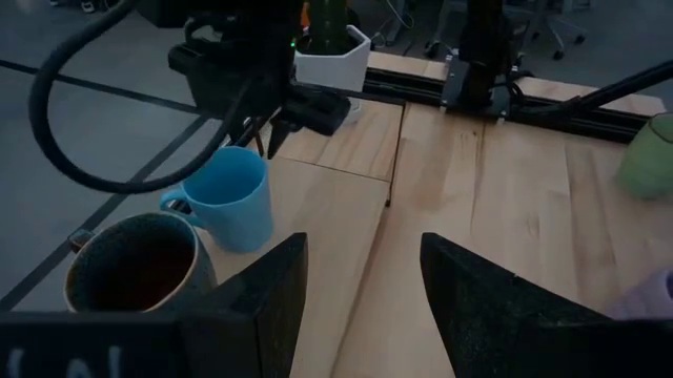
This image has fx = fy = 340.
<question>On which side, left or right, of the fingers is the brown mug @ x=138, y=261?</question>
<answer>left</answer>
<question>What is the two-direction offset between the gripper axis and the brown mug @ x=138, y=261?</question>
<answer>0.193 meters to the left, 0.109 meters down</answer>
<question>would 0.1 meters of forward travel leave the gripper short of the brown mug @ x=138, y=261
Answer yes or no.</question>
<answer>yes</answer>
